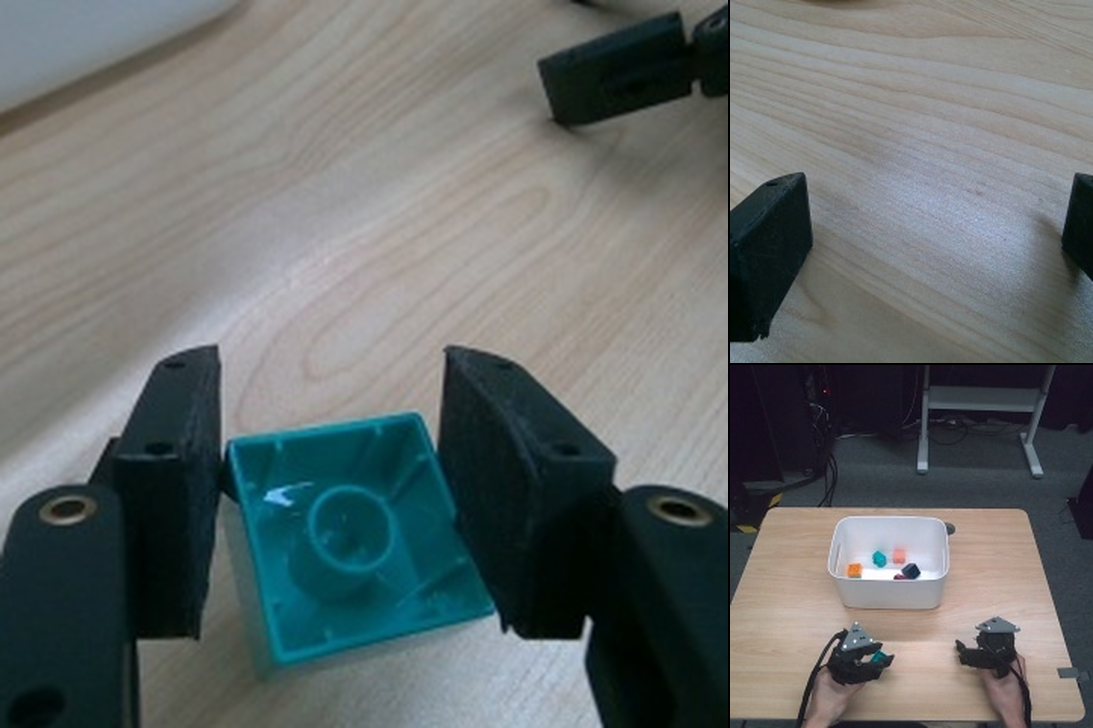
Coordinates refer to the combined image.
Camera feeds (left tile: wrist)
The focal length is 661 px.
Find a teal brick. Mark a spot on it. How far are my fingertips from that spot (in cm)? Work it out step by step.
Where the fingertips would meet: at (323, 408), depth ≈ 11.4 cm
Teal brick: at (347, 538), depth ≈ 9.6 cm
Forward = object depth - fingertip depth = 9.6 - 11.4 = -1.8 cm
Right of the fingertips ≈ 0.2 cm
Down from the fingertips ≈ 1.8 cm
Straight-line distance = √(forward² + right² + down²) = √((-1.8)² + 0.2² + 1.8²) = 2.6 cm
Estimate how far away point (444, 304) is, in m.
0.173
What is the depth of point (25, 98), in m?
0.171
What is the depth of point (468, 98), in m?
0.218
